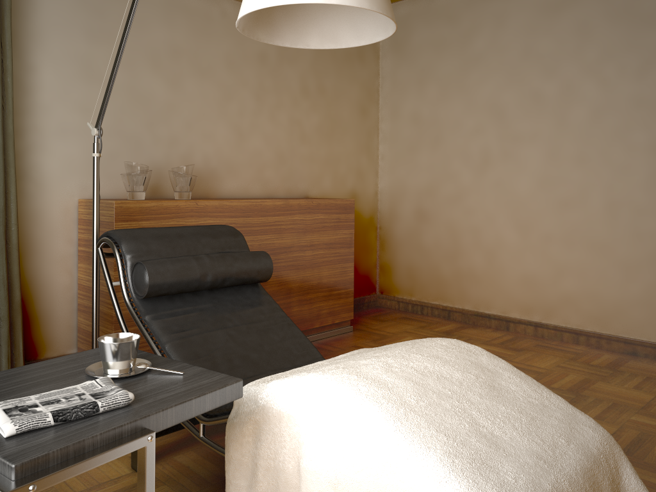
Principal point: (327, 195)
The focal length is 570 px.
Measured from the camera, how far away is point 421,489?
3.61 feet

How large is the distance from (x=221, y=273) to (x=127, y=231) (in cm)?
39

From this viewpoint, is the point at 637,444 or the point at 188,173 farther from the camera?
the point at 188,173

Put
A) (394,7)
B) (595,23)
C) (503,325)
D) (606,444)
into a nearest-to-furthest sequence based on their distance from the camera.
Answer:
(606,444) → (595,23) → (503,325) → (394,7)

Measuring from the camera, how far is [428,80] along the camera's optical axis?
14.3ft

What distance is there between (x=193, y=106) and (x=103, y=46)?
0.61 m

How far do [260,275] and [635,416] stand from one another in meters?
1.72

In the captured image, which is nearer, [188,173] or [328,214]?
[188,173]

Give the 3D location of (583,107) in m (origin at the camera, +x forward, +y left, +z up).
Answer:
(3.54, -1.60, 0.55)

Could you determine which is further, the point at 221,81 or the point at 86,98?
the point at 221,81

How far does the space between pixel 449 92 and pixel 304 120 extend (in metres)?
1.11

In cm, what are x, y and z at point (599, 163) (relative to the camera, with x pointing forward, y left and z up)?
(347, -167, 20)

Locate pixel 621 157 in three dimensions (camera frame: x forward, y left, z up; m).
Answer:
(3.39, -1.76, 0.23)

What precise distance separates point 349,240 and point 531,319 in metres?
1.32

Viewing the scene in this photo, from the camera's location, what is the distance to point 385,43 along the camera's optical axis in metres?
4.64

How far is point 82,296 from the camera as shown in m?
2.88

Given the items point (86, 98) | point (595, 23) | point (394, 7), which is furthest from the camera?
point (394, 7)

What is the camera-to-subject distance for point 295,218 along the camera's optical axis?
3.43 meters

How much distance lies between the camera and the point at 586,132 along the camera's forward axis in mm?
3528

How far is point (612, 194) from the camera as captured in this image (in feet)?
11.2

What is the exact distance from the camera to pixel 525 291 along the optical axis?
3.80 m

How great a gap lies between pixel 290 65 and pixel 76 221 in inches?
71.2

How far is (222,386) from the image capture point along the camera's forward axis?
1.26m
